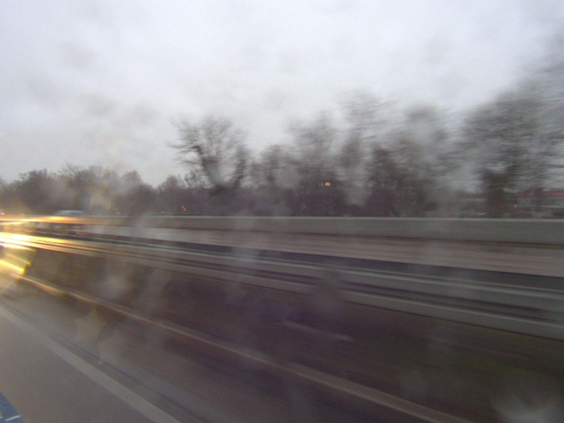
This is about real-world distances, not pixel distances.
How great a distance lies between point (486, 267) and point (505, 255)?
307 mm

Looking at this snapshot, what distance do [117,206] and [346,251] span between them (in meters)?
67.3

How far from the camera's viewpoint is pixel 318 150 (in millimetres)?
22740

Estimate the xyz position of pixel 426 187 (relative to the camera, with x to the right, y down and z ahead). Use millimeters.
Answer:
(9426, -1545, 23798)

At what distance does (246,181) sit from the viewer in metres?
35.4

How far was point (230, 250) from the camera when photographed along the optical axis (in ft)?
39.8

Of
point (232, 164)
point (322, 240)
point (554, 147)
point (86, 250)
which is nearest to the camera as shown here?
point (322, 240)

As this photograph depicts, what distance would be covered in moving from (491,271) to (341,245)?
1395mm

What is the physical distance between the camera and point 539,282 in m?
3.31

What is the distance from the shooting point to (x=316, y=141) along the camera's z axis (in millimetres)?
22764

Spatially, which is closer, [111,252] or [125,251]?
[125,251]

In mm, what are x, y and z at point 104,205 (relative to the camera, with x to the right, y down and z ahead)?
(-29891, -1006, 58940)

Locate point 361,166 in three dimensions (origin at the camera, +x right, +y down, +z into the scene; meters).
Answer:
(5.38, -2.99, 24.45)

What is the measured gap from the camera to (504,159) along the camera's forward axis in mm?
17805

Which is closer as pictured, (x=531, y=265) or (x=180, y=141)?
(x=531, y=265)

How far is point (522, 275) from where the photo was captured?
3337 millimetres

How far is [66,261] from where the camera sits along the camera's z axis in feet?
30.6

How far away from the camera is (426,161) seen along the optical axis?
860 inches

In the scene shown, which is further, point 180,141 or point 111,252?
point 180,141

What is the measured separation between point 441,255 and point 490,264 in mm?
394

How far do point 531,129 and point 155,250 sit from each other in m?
23.4

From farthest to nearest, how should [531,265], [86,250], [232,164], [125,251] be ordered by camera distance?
[232,164]
[86,250]
[125,251]
[531,265]

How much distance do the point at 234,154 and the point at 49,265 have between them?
23715mm
